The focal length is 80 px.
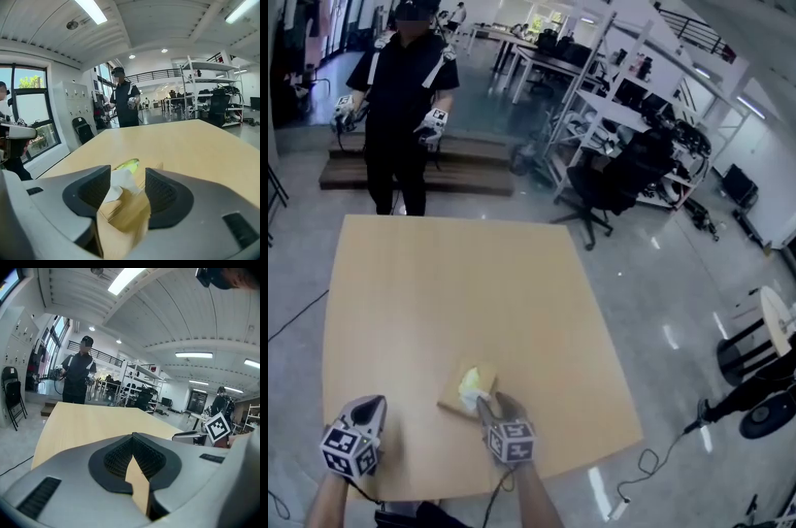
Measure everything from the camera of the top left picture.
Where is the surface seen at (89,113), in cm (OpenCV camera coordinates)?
(-116.5, -46.8, 220.3)

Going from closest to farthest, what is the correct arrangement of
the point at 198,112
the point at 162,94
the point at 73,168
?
the point at 73,168 → the point at 198,112 → the point at 162,94

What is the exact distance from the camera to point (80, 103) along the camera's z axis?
6.140 feet

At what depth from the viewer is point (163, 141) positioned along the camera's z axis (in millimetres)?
448

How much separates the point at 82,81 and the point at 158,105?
4.47 meters

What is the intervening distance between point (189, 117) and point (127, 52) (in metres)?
2.65

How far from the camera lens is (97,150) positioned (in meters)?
0.47

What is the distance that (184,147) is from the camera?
1.144 feet

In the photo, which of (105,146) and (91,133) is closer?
(105,146)

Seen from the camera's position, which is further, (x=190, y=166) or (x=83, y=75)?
(x=83, y=75)

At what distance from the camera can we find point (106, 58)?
77.02 inches

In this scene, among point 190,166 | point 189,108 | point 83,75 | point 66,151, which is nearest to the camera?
point 190,166

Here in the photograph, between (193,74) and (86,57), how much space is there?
10.055 feet

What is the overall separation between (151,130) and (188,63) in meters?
2.15

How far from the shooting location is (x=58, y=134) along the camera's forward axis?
1.78 metres

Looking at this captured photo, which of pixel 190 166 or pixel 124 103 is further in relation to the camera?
pixel 124 103

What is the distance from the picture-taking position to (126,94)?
112.2 centimetres

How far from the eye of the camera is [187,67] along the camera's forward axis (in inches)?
62.78

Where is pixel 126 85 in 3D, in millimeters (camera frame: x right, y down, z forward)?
(-56, -649, 1114)

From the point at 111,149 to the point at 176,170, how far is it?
348 millimetres

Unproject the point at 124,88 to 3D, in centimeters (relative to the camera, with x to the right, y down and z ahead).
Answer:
(-8.0, -60.7, 112.0)

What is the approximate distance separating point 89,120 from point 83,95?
71.5cm

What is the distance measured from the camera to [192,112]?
189.2 centimetres
